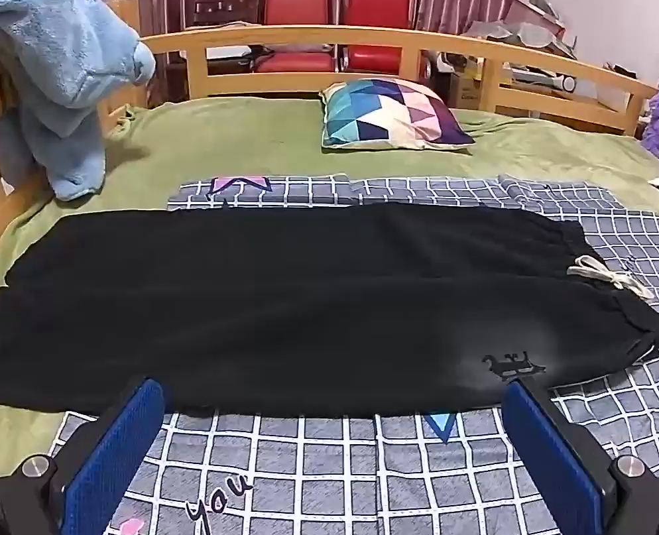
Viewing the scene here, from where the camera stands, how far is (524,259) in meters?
0.56

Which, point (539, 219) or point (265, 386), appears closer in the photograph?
point (265, 386)

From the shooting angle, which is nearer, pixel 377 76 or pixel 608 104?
pixel 377 76

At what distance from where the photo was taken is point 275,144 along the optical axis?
3.034 ft

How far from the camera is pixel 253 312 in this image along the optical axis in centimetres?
45.5

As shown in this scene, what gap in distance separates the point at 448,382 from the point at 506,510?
151 millimetres

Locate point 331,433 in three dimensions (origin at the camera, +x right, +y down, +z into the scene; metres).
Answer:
(0.002, 0.157, 0.364)

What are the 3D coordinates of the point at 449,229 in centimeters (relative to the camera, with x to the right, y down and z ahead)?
(18.8, -6.0, 61.8)

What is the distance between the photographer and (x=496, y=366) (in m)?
0.42

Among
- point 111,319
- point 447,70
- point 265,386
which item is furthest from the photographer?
point 447,70

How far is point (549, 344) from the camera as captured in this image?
1.436 ft

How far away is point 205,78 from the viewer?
1.12m

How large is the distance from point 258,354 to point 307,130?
27.99 inches

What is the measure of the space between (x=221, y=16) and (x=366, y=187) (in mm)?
1960

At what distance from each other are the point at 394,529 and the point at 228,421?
183 millimetres

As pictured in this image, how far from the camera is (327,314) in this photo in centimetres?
45.4

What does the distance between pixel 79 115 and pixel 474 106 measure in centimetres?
114.2

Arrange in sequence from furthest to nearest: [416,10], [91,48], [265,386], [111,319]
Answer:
[416,10] → [91,48] → [111,319] → [265,386]

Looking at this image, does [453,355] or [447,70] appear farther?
[447,70]

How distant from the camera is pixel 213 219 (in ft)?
2.05

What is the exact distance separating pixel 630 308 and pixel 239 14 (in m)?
2.36

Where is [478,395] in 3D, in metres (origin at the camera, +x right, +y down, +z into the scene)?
(0.154, 0.133, 0.389)

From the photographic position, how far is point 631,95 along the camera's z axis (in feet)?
3.68
